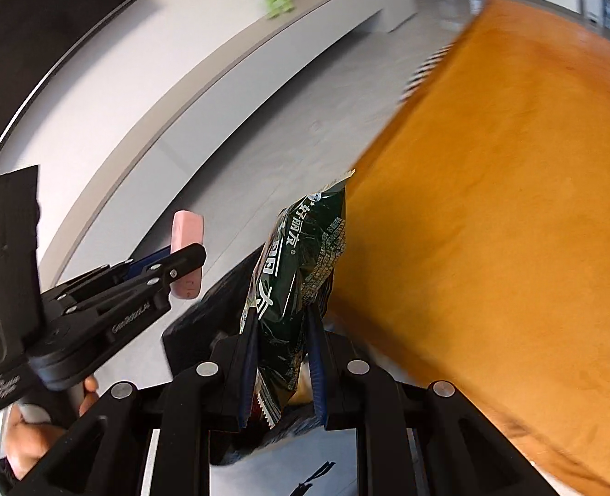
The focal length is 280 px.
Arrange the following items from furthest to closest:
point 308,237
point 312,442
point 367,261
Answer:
point 312,442, point 367,261, point 308,237

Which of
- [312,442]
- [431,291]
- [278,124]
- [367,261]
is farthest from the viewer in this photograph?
[278,124]

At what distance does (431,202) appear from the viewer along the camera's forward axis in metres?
0.21

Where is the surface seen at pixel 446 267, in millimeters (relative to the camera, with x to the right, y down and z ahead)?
(100, 14, 181)

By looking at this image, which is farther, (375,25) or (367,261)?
(375,25)

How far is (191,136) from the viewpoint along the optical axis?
2.470 ft

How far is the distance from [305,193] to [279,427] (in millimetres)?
635

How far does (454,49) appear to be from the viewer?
0.28 metres

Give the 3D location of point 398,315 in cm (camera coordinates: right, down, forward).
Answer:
(6.4, 4.6, 18.1)

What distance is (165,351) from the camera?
1.680 ft

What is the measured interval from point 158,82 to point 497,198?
1080 mm

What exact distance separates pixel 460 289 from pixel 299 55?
1.01 meters

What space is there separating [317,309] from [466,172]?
0.590ft

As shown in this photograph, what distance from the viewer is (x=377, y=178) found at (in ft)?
0.77

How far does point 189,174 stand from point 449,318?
84.3cm

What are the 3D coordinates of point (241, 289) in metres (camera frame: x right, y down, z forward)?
(-0.132, 0.086, 0.571)

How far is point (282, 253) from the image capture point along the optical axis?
115 mm

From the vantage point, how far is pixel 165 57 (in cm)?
76.3

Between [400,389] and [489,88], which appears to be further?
[489,88]

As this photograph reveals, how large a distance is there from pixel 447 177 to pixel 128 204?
81.0 cm

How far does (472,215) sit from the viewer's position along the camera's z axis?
0.19 meters

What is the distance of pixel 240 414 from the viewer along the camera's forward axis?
0.07 metres

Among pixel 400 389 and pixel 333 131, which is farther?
pixel 333 131
